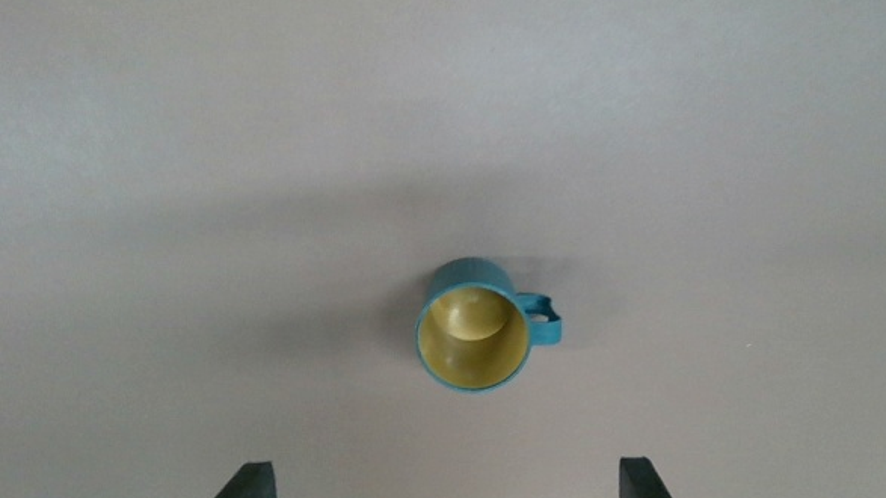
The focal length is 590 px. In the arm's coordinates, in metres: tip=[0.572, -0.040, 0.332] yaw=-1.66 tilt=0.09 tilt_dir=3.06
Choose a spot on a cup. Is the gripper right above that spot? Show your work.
Cup: pixel (477, 326)
Spot straight below the gripper: (469, 248)
Error right in the image ≈ 0.006 m
Error up in the image ≈ -0.067 m
Image right, in the arm's axes = (cos(yaw), sin(yaw)) = (cos(-1.66), sin(-1.66)) = (-0.089, -0.996)
Image up, in the arm's axes = (-sin(yaw), cos(yaw)) = (0.996, -0.089)
Move = error right × image right + error up × image up = 0.006 × (-0.089, -0.996) + (-0.067) × (0.996, -0.089) = (-0.067, 0.000) m
Target = tip + move = (0.572, -0.040) + (-0.067, 0.000) = (0.505, -0.040) m
Length of the move = √((-0.067)² + 0.000²) = 0.067 m
Lined up (within 0.02 m)? 0.067 ≥ 0.02, so no
